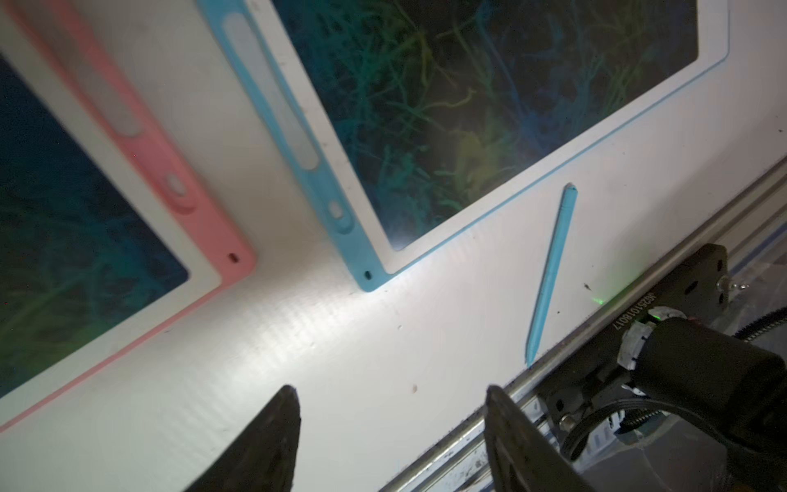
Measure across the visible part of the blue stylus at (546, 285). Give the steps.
True size ≈ 12.1 cm
Edge pixels: (527, 366), (572, 184)
Size in pixels = √((572 - 527)² + (366 - 184)²) = 187 px
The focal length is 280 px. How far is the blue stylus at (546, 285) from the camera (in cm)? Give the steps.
Depth = focal length · true size / size in pixels = 280 · 12.1 / 187 = 18.1 cm
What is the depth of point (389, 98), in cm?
12.5
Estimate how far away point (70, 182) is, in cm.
9.9
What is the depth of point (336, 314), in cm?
14.5
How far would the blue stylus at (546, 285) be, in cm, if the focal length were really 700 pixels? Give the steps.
Depth = focal length · true size / size in pixels = 700 · 12.1 / 187 = 45.3 cm
